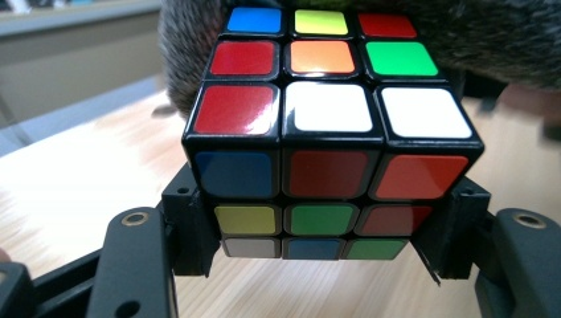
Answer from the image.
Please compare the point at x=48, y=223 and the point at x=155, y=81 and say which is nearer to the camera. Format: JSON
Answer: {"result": "point at x=48, y=223"}
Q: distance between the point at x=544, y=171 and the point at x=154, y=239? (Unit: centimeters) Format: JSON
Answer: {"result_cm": 37.9}
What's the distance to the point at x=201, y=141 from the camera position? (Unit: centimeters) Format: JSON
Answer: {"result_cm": 6.3}
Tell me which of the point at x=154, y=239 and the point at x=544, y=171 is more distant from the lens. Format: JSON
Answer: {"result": "point at x=544, y=171"}
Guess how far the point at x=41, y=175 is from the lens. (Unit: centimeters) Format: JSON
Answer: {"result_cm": 34.3}
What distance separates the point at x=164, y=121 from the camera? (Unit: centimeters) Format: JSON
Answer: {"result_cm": 44.3}
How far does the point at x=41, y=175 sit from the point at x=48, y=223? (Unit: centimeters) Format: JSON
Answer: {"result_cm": 10.0}
